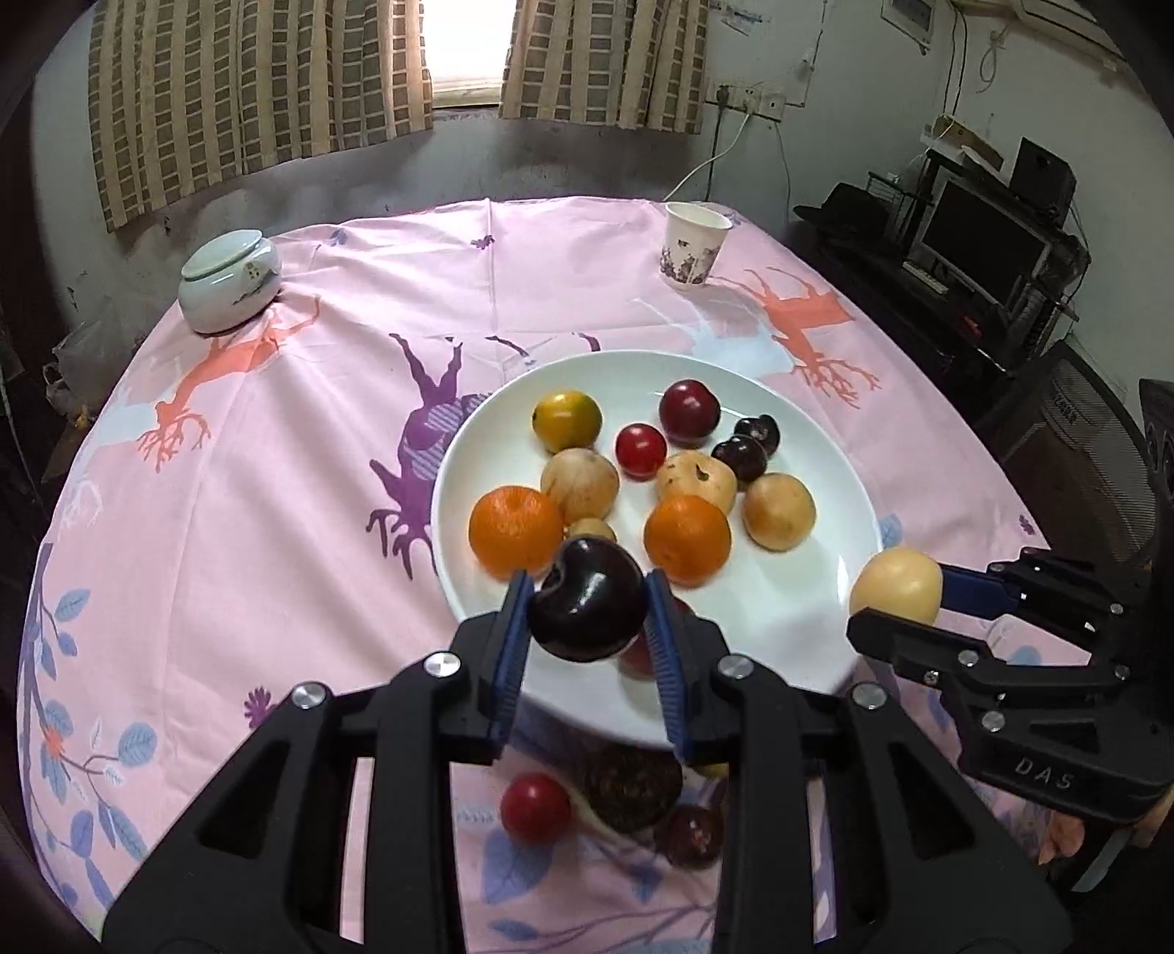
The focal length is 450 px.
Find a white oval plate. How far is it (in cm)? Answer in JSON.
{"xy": [780, 607], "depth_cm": 22.5}
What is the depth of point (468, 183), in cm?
91.3
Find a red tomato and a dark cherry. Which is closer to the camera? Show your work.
Red tomato: at (642, 448), depth: about 26.0 cm
Dark cherry: at (588, 607), depth: about 10.5 cm
Depths: 10.5 < 26.0
Closer to the camera: dark cherry
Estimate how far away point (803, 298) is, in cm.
45.2
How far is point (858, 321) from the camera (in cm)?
44.0
